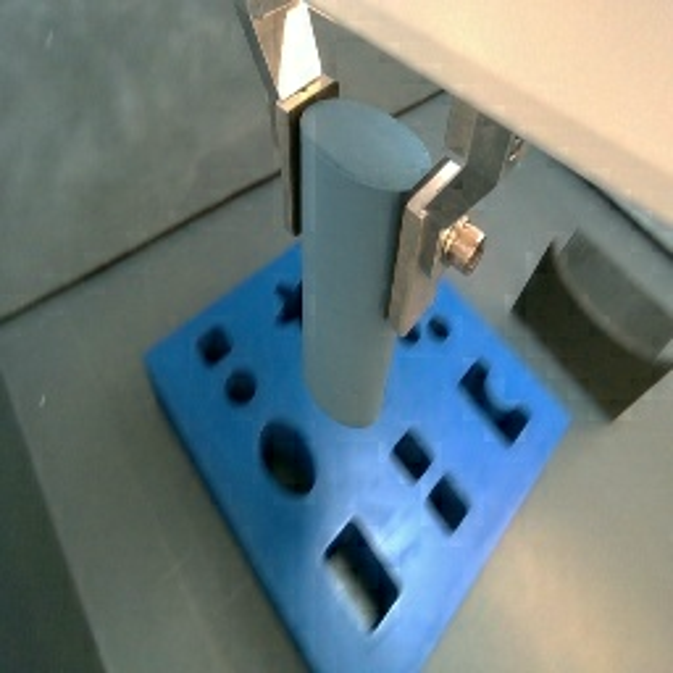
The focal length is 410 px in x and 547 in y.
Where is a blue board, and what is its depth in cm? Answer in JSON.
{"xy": [366, 542], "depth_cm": 25.7}
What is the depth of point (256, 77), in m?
0.43
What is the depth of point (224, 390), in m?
0.29
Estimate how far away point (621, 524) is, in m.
0.34
